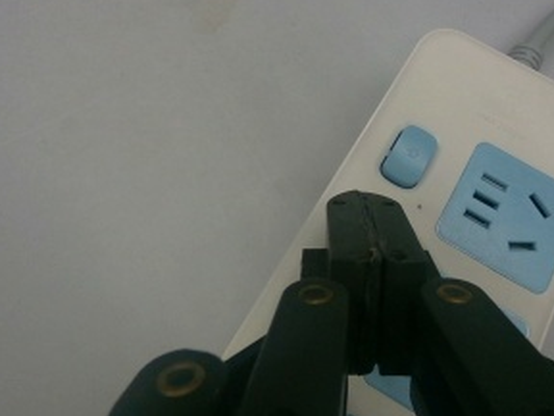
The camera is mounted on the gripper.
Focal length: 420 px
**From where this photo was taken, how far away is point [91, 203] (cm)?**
14.7

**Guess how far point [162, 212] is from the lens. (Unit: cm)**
14.5

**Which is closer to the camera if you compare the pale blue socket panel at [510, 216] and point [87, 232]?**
pale blue socket panel at [510, 216]

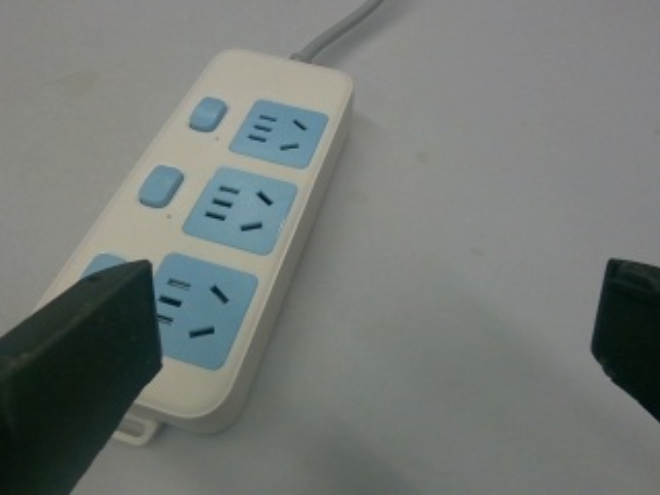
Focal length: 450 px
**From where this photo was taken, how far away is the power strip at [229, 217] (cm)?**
16.4

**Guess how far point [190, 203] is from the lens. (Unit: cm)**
16.7

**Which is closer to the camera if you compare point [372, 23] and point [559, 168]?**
point [559, 168]

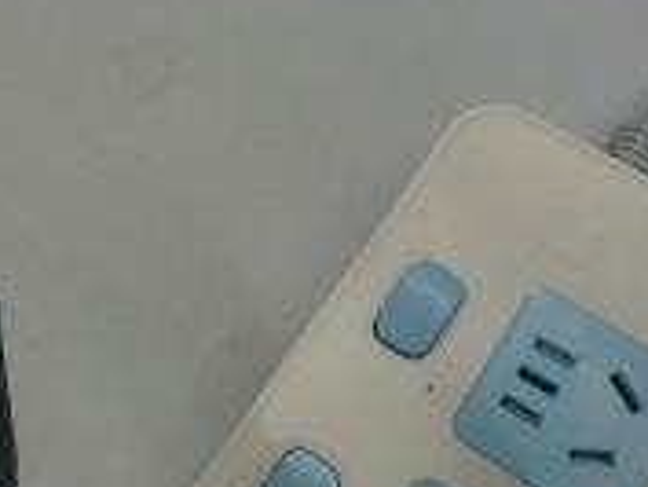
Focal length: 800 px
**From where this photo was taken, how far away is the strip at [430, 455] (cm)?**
13.7

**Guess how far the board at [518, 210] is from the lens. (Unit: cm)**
15.5

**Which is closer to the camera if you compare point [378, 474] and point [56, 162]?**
point [378, 474]

